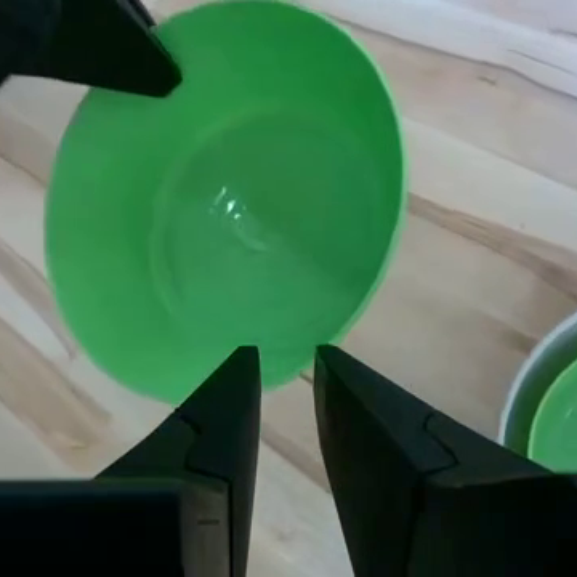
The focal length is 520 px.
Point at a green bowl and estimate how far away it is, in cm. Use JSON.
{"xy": [228, 186], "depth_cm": 19.5}
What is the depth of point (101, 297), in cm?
18.5
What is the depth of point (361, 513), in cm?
7.8
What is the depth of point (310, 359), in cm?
14.7
